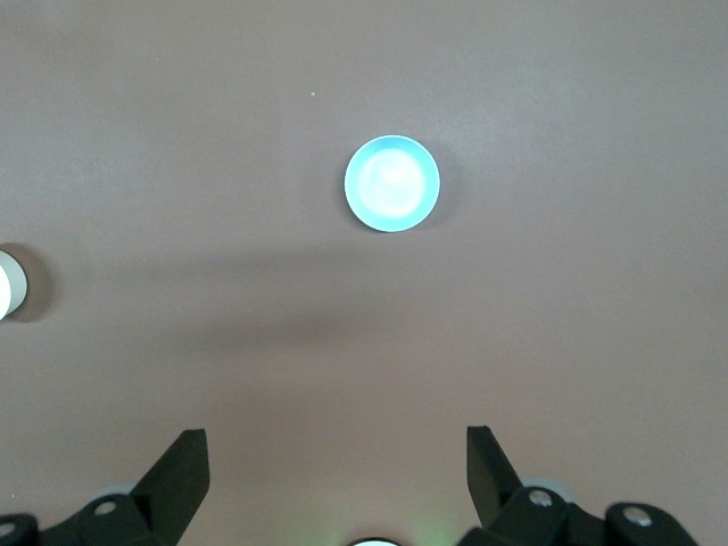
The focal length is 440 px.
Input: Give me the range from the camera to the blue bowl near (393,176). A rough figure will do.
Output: 59 centimetres
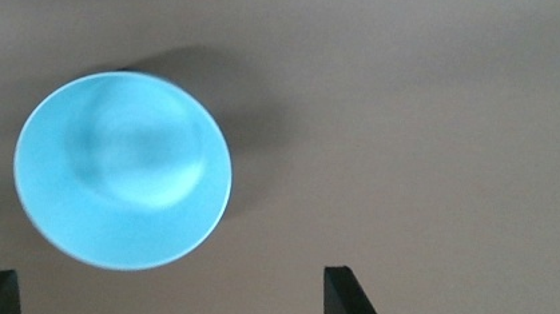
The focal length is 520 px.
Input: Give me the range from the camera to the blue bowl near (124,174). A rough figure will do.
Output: 33 centimetres
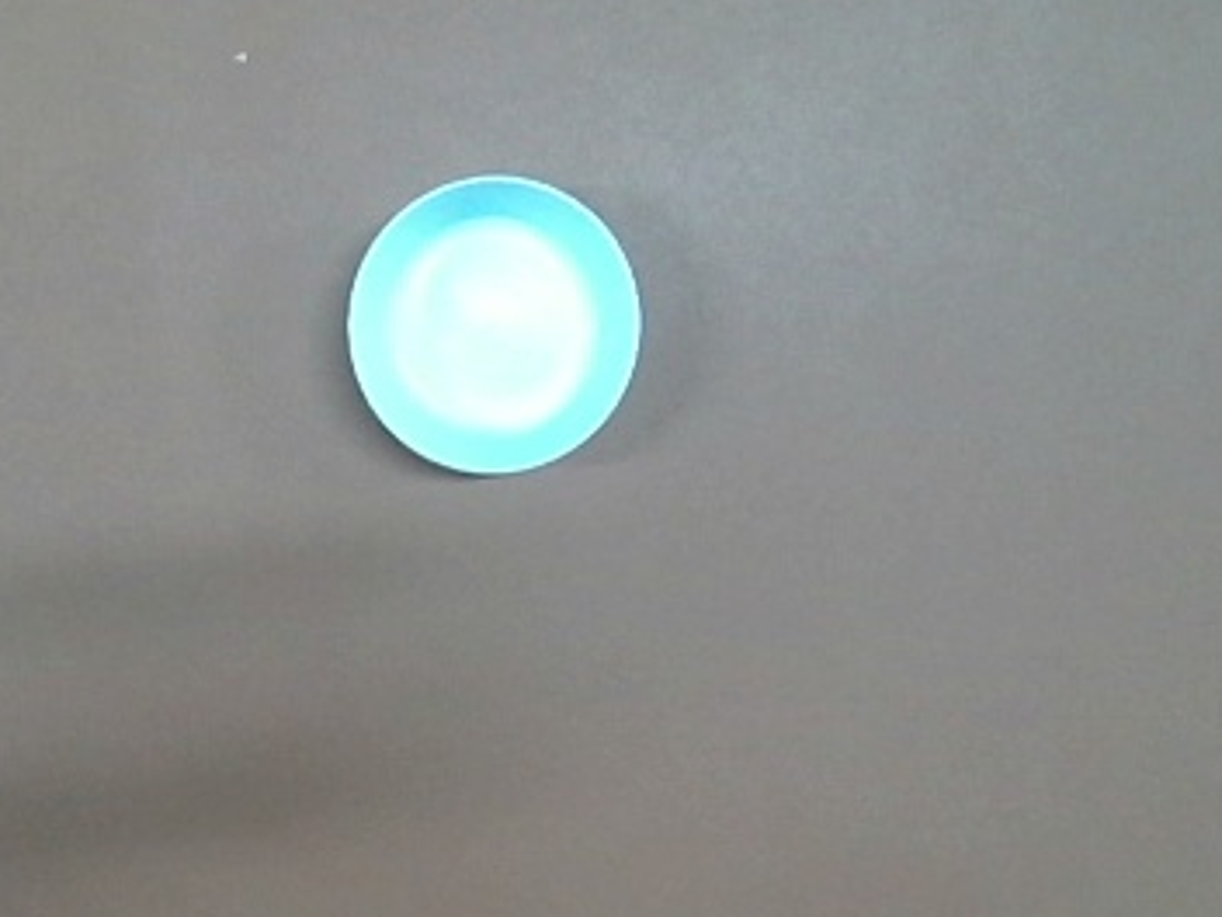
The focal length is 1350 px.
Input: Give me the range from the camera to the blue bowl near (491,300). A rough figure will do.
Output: 59 centimetres
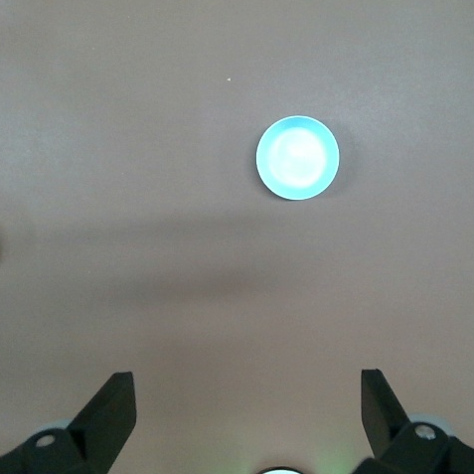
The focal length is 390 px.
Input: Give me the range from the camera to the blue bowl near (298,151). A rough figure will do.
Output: 59 centimetres
